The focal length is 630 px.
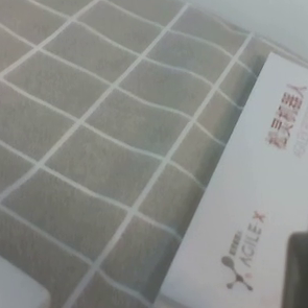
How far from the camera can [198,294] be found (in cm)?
24.6

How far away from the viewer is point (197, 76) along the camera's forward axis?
0.37 meters

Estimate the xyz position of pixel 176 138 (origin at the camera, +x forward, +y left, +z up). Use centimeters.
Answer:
(32.1, -1.2, 0.8)

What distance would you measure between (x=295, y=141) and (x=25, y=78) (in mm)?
147

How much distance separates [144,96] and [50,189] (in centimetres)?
9.2

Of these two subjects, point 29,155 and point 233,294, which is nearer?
point 233,294

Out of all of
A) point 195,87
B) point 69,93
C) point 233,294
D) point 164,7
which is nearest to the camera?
point 233,294

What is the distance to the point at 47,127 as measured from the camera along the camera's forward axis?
298 mm

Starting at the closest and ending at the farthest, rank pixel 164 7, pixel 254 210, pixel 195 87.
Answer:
1. pixel 254 210
2. pixel 195 87
3. pixel 164 7

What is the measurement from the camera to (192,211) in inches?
11.23

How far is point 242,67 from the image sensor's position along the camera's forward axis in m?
0.39

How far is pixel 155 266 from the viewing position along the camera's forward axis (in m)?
0.26

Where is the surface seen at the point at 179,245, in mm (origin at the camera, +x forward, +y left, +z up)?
(267, -11, -39)

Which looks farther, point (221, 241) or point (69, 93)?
point (69, 93)

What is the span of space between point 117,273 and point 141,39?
0.17 meters

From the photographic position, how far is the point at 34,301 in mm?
195

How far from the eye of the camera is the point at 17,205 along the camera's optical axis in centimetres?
25.6

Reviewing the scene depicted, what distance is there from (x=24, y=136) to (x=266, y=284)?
0.13m

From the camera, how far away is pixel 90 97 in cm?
32.5

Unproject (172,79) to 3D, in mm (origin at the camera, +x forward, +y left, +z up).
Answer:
(357, -11, 42)

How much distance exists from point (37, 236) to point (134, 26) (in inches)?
7.17

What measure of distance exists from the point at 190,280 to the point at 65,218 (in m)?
0.06

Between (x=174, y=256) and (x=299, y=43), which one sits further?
(x=299, y=43)
